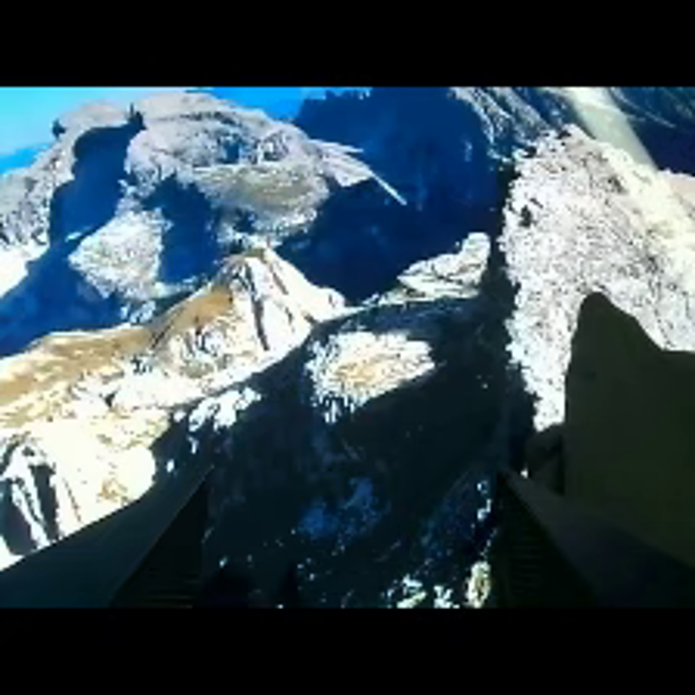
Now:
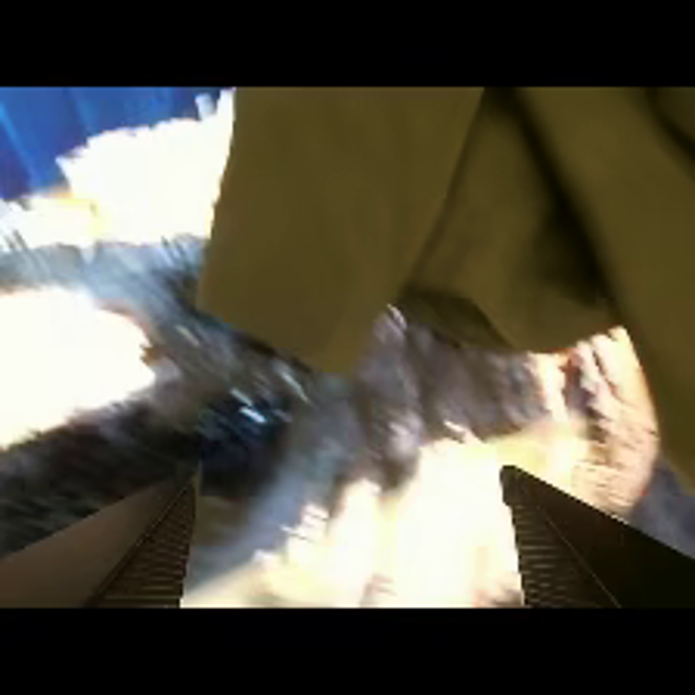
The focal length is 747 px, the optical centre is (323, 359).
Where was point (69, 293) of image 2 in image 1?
[391, 340]
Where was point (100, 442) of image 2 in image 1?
[411, 405]
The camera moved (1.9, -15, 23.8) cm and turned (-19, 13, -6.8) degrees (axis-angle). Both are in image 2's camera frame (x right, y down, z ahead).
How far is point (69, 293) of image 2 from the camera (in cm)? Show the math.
Same point in image 1: (391, 340)
Lens distortion: small
With the camera's turn undone = (391, 340) rotated by (19, -13, 6.8) degrees = (236, 78)
Parallax in y = 78 - 293 = -215 px
Pixels from centre = 78 - 359 = -281 px
Depth = (focal length * move down - pixels from centre * move ahead) / parallax = (747 * (-15) - (-281) * 23.8) / (-215) = (-11205 - (-6687.8)) / (-215) = -4517.2 / (-215) = 21.0 cm
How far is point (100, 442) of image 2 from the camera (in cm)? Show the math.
Same point in image 1: (411, 405)
Lens distortion: small
With the camera's turn undone = (411, 405) rotated by (19, -13, 6.8) degrees = (249, 152)
Parallax in y = 152 - 442 = -290 px
Pixels from centre = 152 - 359 = -207 px
Depth = (focal length * move down - pixels from centre * move ahead) / parallax = (747 * (-15) - (-207) * 23.8) / (-290) = (-11205 - (-4926.6)) / (-290) = -6278.4 / (-290) = 21.6 cm
